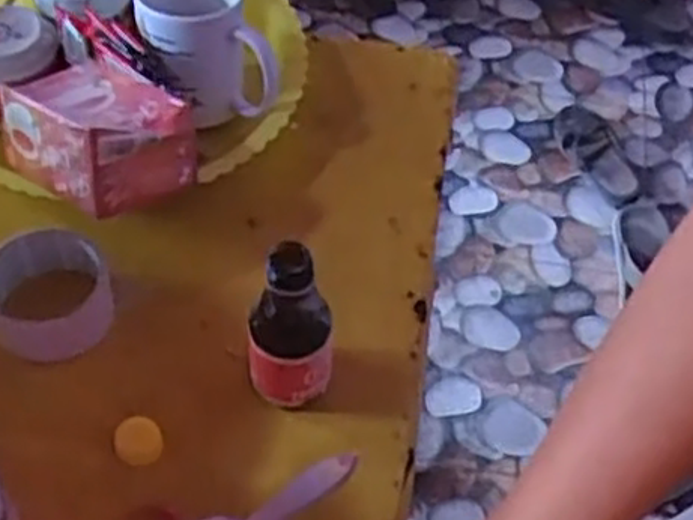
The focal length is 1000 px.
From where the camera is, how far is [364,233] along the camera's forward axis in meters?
0.765

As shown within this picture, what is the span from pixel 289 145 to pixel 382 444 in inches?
10.10

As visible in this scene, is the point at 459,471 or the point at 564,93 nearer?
the point at 459,471

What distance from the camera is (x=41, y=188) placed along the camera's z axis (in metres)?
0.714

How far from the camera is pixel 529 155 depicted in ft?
5.952

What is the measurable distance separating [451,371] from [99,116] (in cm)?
96.0

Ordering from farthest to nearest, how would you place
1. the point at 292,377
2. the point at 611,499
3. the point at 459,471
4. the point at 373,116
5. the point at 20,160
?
the point at 459,471, the point at 373,116, the point at 20,160, the point at 292,377, the point at 611,499

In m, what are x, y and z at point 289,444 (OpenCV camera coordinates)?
(-0.038, 0.121, 0.650)

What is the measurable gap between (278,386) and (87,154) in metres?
0.196

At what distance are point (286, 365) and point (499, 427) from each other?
91.7 centimetres

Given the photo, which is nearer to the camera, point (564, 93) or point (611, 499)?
point (611, 499)

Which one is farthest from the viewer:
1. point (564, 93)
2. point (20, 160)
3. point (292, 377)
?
point (564, 93)

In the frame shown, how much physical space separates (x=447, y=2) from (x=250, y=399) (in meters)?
1.563

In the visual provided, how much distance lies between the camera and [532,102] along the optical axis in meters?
1.891

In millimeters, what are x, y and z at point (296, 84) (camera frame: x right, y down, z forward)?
(-40, -139, 805)

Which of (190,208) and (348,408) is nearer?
(348,408)

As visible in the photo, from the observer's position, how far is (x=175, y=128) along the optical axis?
68.8cm

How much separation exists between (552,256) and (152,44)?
1.063 metres

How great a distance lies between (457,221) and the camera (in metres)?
1.726

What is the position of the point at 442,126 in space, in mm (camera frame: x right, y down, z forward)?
(80, -110, 842)

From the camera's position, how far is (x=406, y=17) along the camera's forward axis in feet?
6.601

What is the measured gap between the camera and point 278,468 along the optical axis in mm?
641

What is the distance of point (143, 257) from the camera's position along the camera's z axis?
73.4 centimetres
